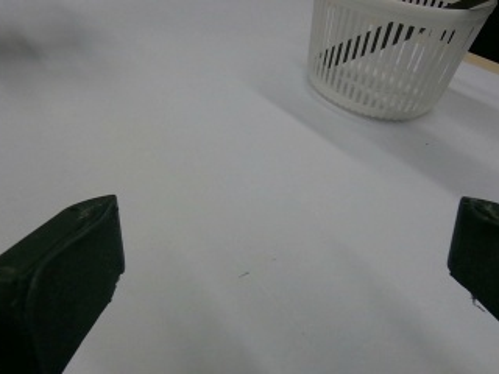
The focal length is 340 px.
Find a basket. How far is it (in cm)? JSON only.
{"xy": [389, 44], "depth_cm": 25.0}
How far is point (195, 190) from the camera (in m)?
0.222
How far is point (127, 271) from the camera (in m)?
0.177
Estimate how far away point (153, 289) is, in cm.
17.1
